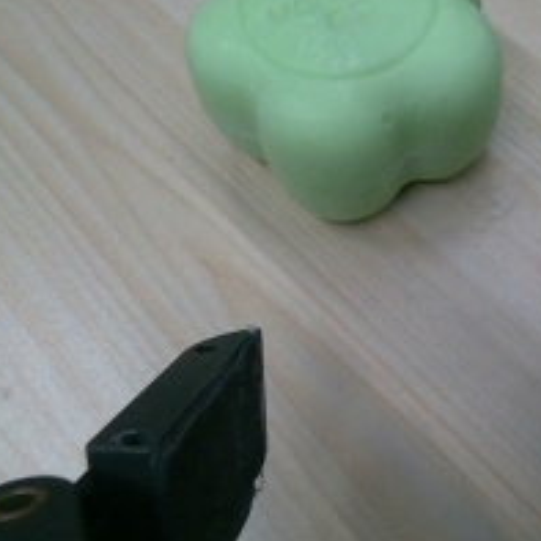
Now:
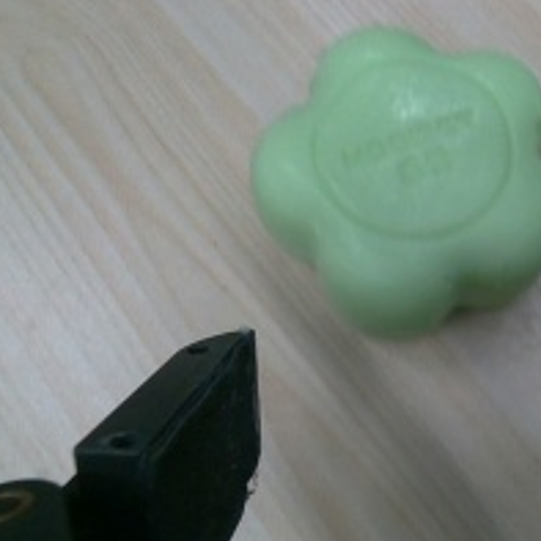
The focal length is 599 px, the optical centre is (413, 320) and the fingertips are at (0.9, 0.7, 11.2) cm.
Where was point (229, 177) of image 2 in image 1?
[180, 98]
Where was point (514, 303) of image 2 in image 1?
[471, 176]
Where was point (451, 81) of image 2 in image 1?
out of view
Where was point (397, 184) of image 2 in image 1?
[326, 32]
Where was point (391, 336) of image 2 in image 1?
[347, 218]
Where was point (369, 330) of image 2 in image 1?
[321, 200]
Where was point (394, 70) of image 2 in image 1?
out of view
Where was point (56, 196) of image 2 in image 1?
[24, 149]
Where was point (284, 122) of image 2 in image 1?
[210, 0]
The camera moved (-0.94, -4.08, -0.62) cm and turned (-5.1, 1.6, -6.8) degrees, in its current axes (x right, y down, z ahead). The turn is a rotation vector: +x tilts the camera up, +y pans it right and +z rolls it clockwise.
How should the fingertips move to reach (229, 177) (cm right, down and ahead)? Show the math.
In image 1: (180, 98)
Lens distortion: small
Corrected for the turn = (180, 98) rotated by (5.1, -1.6, 6.8) degrees = (183, 3)
Parallax in y = 3 - 177 = -174 px
Pixels from centre = 3 - 320 = -317 px
Depth = (focal length * move down - pixels from centre * move ahead) / parallax = (599 * (-4.08) - (-317) * (-0.62)) / (-174) = (-2443.92 - 196.54) / (-174) = -2640.46 / (-174) = 15.2 cm
Right of the camera = (x - centre x) * depth / focal length = (229 - 413) * 15.2 / 599 = -4.7 cm
Down from the camera = (y - centre y) * depth / focal length = (177 - 320) * 15.2 / 599 = -3.6 cm
From the fingertips = (right, down, depth) - fingertips = (-4.7, -3.6, 15.2) - (0.9, 0.7, 11.2) = (-5.6, -4.3, 4.0) cm
Is that point where the fingertips would close? no
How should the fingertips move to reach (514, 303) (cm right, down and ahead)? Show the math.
In image 1: (471, 176)
Lens distortion: small
Corrected for the turn = (471, 176) rotated by (5.1, -1.6, 6.8) degrees = (476, 126)
Parallax in y = 126 - 303 = -177 px
Pixels from centre = 126 - 320 = -194 px
Depth = (focal length * move down - pixels from centre * move ahead) / parallax = (599 * (-4.08) - (-194) * (-0.62)) / (-177) = (-2443.92 - 120.28) / (-177) = -2564.2 / (-177) = 14.5 cm
Right of the camera = (x - centre x) * depth / focal length = (514 - 413) * 14.5 / 599 = 2.4 cm
Down from the camera = (y - centre y) * depth / focal length = (303 - 320) * 14.5 / 599 = -0.4 cm
From the fingertips = (right, down, depth) - fingertips = (2.4, -0.4, 14.5) - (0.9, 0.7, 11.2) = (1.5, -1.1, 3.3) cm
Is that point where the fingertips would close? no
